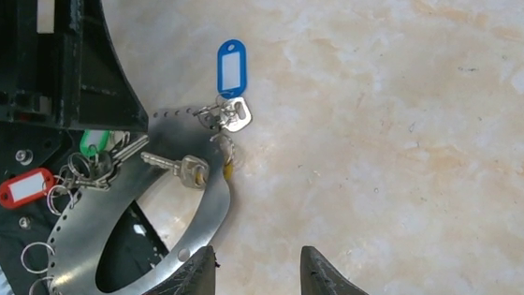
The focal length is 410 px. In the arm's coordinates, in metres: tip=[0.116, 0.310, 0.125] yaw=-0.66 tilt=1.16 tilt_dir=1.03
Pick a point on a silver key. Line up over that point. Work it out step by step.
Silver key: at (190, 169)
Where the gripper would land: (309, 278)
Error right in the image ≈ -0.082 m
Error up in the image ≈ 0.077 m
Image right, in the arm's axes = (cos(yaw), sin(yaw)) = (cos(-0.66), sin(-0.66)) = (0.790, -0.613)
Image up, in the arm's axes = (-sin(yaw), cos(yaw)) = (0.613, 0.790)
Move = error right × image right + error up × image up = -0.082 × (0.790, -0.613) + 0.077 × (0.613, 0.790) = (-0.018, 0.111) m
New position = tip + move = (0.116, 0.310) + (-0.018, 0.111) = (0.098, 0.421) m
Length of the move = √((-0.018)² + 0.111²) = 0.112 m
Lined up to begin with (within 0.02 m)? 0.112 ≥ 0.02, so no
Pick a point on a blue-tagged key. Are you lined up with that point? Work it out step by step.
Blue-tagged key: at (231, 67)
Where the gripper would land: (309, 278)
Error right in the image ≈ -0.054 m
Error up in the image ≈ 0.156 m
Image right, in the arm's axes = (cos(yaw), sin(yaw)) = (cos(-0.66), sin(-0.66)) = (0.790, -0.613)
Image up, in the arm's axes = (-sin(yaw), cos(yaw)) = (0.613, 0.790)
Move = error right × image right + error up × image up = -0.054 × (0.790, -0.613) + 0.156 × (0.613, 0.790) = (0.053, 0.156) m
New position = tip + move = (0.116, 0.310) + (0.053, 0.156) = (0.169, 0.466) m
Length of the move = √(0.053² + 0.156²) = 0.165 m
Lined up (within 0.02 m)? 0.165 ≥ 0.02, so no
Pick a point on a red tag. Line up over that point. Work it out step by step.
Red tag: at (27, 187)
Where the gripper would land: (309, 278)
Error right in the image ≈ -0.220 m
Error up in the image ≈ 0.073 m
Image right, in the arm's axes = (cos(yaw), sin(yaw)) = (cos(-0.66), sin(-0.66)) = (0.790, -0.613)
Image up, in the arm's axes = (-sin(yaw), cos(yaw)) = (0.613, 0.790)
Move = error right × image right + error up × image up = -0.220 × (0.790, -0.613) + 0.073 × (0.613, 0.790) = (-0.129, 0.193) m
New position = tip + move = (0.116, 0.310) + (-0.129, 0.193) = (-0.013, 0.503) m
Length of the move = √((-0.129)² + 0.193²) = 0.232 m
Lined up to begin with (within 0.02 m)? 0.232 ≥ 0.02, so no
